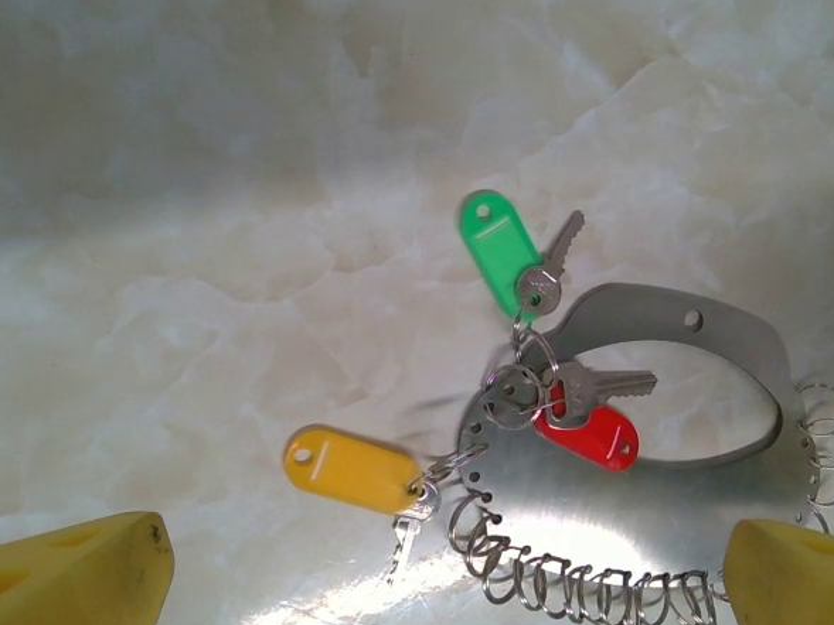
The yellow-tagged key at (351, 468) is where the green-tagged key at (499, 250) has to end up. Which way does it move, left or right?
Left.

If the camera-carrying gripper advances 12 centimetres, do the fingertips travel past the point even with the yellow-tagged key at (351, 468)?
Yes.

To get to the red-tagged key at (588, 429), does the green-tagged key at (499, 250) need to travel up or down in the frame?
Down.

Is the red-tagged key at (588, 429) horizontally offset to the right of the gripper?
Yes.

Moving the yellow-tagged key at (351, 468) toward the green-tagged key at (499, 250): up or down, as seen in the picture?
Up.

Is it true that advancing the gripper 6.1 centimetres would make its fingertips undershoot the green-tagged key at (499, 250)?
Yes.

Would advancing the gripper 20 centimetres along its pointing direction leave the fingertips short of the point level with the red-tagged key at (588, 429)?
No.

